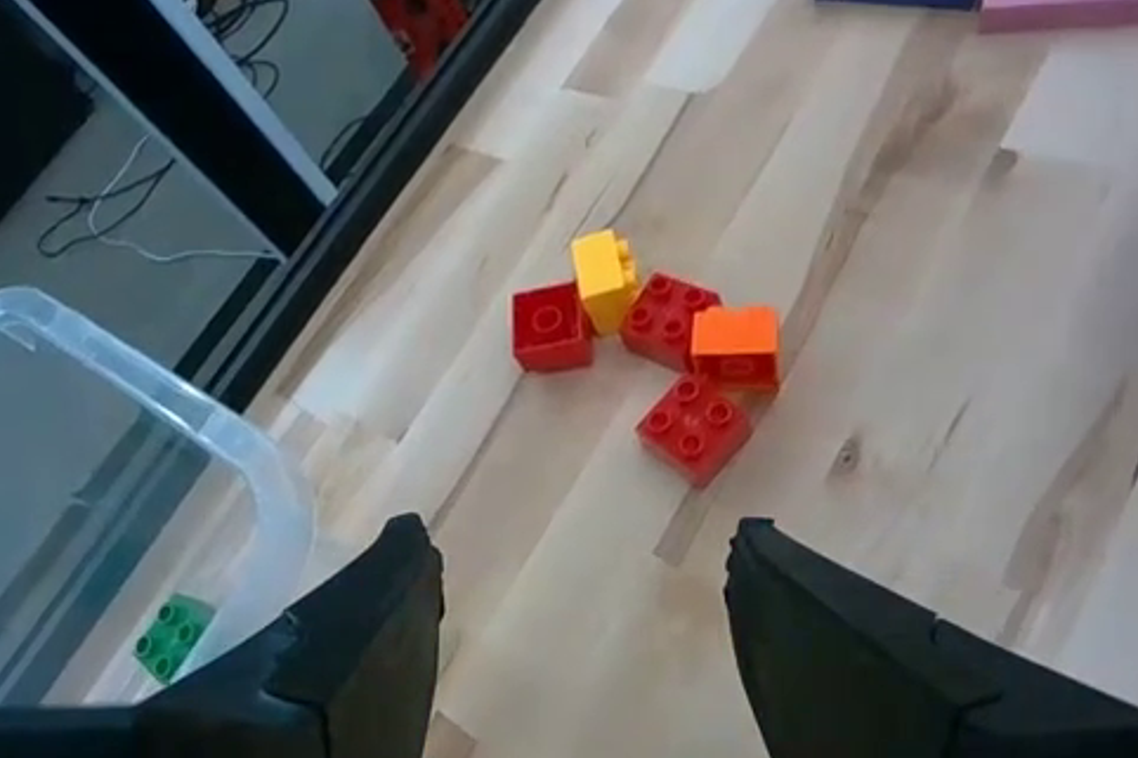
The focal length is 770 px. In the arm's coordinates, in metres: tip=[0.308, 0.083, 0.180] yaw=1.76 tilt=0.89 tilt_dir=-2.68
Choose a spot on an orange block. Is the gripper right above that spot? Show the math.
Orange block: pixel (733, 350)
Where the gripper would land: (720, 718)
Gap right in the image ~ 0.024 m
Gap up in the image ~ 0.126 m
Image right, in the arm's axes = (cos(yaw), sin(yaw)) = (cos(1.76), sin(1.76)) = (-0.188, 0.982)
Image up, in the arm's axes = (-sin(yaw), cos(yaw)) = (-0.982, -0.188)
Move = gap right * image right + gap up * image up = 0.024 * (-0.188, 0.982) + 0.126 * (-0.982, -0.188) = (-0.128, 0.000) m
Target = tip + move = (0.308, 0.083) + (-0.128, 0.000) = (0.180, 0.083) m
Length of the move = sqrt((-0.128)**2 + 0.000**2) = 0.128 m
Lined up (within 0.02 m)? 0.128 >= 0.02, so no
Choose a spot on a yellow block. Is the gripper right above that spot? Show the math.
Yellow block: pixel (600, 249)
Where the gripper would land: (720, 718)
Gap right in the image ~ -0.024 m
Gap up in the image ~ 0.187 m
Image right, in the arm's axes = (cos(yaw), sin(yaw)) = (cos(1.76), sin(1.76)) = (-0.188, 0.982)
Image up, in the arm's axes = (-sin(yaw), cos(yaw)) = (-0.982, -0.188)
Move = gap right * image right + gap up * image up = -0.024 * (-0.188, 0.982) + 0.187 * (-0.982, -0.188) = (-0.179, -0.059) m
Target = tip + move = (0.308, 0.083) + (-0.179, -0.059) = (0.129, 0.024) m
Length of the move = sqrt((-0.179)**2 + (-0.059)**2) = 0.188 m
Lined up (within 0.02 m)? 0.188 >= 0.02, so no
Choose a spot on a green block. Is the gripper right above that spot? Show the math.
Green block: pixel (182, 619)
Where the gripper would land: (720, 718)
Gap right in the image ~ -0.224 m
Gap up in the image ~ 0.047 m
Image right, in the arm's axes = (cos(yaw), sin(yaw)) = (cos(1.76), sin(1.76)) = (-0.188, 0.982)
Image up, in the arm's axes = (-sin(yaw), cos(yaw)) = (-0.982, -0.188)
Move = gap right * image right + gap up * image up = -0.224 * (-0.188, 0.982) + 0.047 * (-0.982, -0.188) = (-0.004, -0.229) m
Target = tip + move = (0.308, 0.083) + (-0.004, -0.229) = (0.304, -0.146) m
Length of the move = sqrt((-0.004)**2 + (-0.229)**2) = 0.229 m
Lined up (within 0.02 m)? 0.229 >= 0.02, so no
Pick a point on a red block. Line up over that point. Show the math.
Red block: pixel (695, 426)
Where the gripper would land: (720, 718)
Gap right in the image ~ 0.005 m, after correcting for the viewing angle (in raw pixels, the point is left of the landing spot)
Gap up in the image ~ 0.103 m
Image right, in the arm's axes = (cos(yaw), sin(yaw)) = (cos(1.76), sin(1.76)) = (-0.188, 0.982)
Image up, in the arm's axes = (-sin(yaw), cos(yaw)) = (-0.982, -0.188)
Move = gap right * image right + gap up * image up = 0.005 * (-0.188, 0.982) + 0.103 * (-0.982, -0.188) = (-0.102, -0.014) m
Target = tip + move = (0.308, 0.083) + (-0.102, -0.014) = (0.206, 0.069) m
Length of the move = sqrt((-0.102)**2 + (-0.014)**2) = 0.103 m
Lined up before moving (within 0.02 m)? 0.103 >= 0.02, so no
